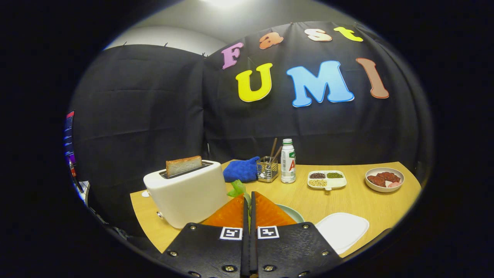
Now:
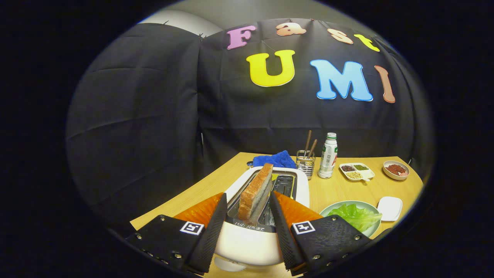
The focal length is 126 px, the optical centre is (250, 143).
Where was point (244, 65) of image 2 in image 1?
[234, 84]
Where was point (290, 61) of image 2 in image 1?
[268, 75]
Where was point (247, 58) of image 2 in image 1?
[236, 77]
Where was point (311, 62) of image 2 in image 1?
[287, 71]
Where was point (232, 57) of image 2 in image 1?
[226, 76]
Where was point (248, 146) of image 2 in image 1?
[239, 154]
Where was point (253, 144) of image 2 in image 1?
[242, 152]
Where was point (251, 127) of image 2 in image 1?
[240, 137]
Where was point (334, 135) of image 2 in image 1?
[289, 140]
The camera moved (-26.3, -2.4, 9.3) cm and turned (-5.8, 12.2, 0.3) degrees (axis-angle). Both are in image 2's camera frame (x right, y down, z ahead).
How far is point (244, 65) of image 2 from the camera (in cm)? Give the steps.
Same point in image 1: (234, 84)
Lens distortion: too large to triangulate
Estimated depth: about 67.6 cm
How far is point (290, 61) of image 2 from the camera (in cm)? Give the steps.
Same point in image 1: (268, 75)
Lens distortion: too large to triangulate
Estimated depth: about 56.2 cm
